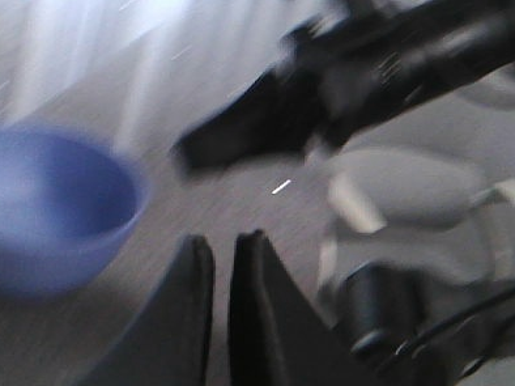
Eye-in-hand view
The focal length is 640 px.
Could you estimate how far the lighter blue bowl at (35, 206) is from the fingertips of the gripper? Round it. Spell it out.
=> forty-one centimetres
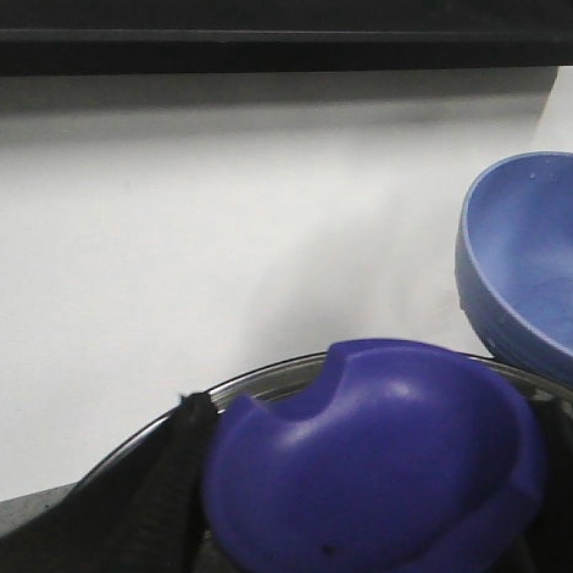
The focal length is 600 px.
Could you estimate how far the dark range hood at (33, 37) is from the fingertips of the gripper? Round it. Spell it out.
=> twenty-nine centimetres
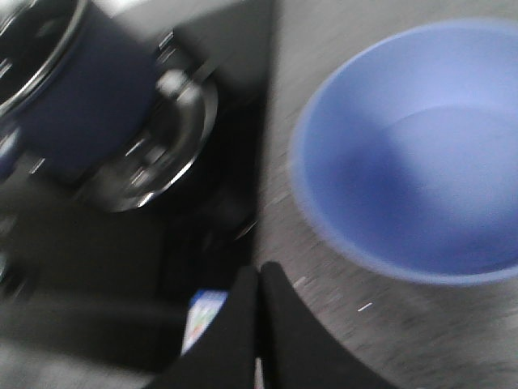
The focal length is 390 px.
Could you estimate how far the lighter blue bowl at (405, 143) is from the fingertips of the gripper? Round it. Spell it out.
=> nineteen centimetres
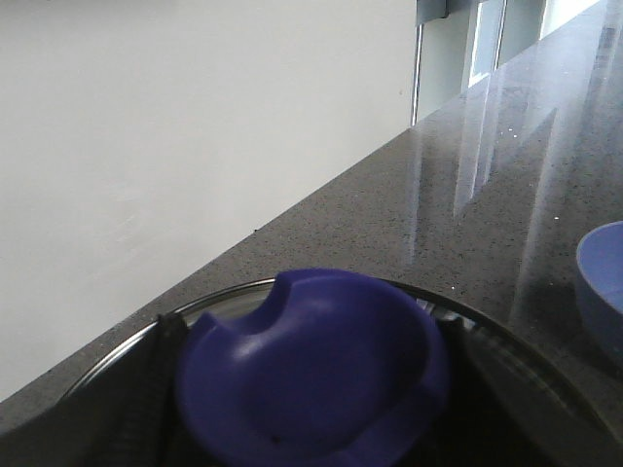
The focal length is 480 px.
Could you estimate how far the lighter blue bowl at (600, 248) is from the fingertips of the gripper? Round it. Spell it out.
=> thirty-two centimetres
